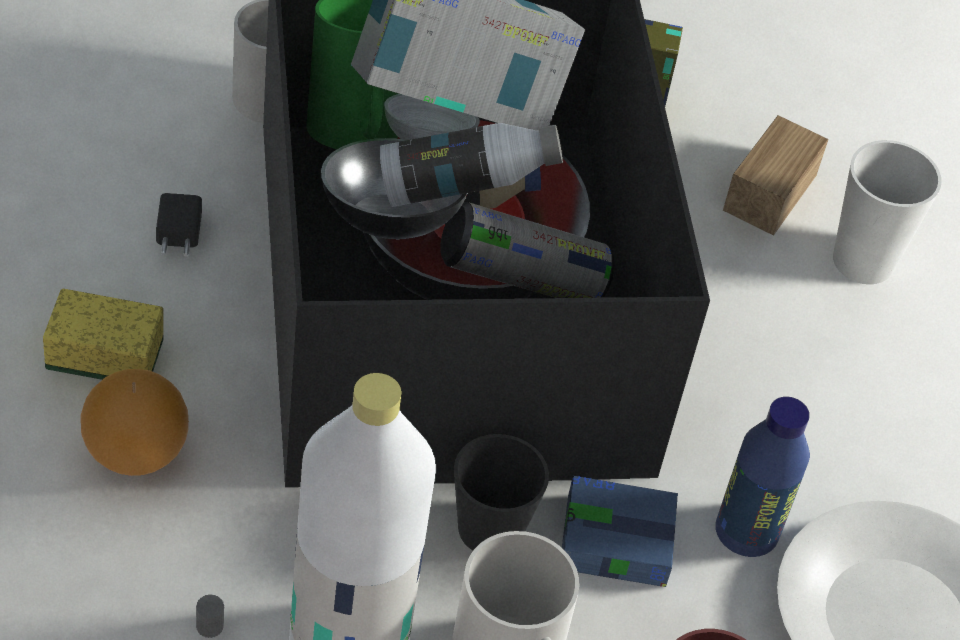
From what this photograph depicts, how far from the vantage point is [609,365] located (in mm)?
1574

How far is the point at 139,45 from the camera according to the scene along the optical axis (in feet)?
6.410

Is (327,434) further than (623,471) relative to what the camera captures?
No

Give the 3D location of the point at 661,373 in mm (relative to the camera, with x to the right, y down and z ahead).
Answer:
(137, 40, 1589)

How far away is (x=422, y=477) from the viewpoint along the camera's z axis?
4.490 ft

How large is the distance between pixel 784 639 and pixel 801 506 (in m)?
0.129

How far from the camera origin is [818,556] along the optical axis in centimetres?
164.6

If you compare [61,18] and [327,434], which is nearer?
[327,434]

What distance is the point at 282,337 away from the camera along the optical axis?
1.657 meters

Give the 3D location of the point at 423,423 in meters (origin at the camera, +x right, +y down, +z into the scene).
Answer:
(-0.043, 0.079, 1.605)

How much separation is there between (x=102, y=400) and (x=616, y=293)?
46.7 cm

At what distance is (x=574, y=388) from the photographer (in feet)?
5.221

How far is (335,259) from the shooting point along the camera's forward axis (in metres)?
1.805

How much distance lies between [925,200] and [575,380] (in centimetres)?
38.6

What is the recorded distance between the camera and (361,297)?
1.780m

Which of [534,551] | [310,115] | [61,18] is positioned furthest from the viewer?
[61,18]

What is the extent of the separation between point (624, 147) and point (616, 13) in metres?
0.119
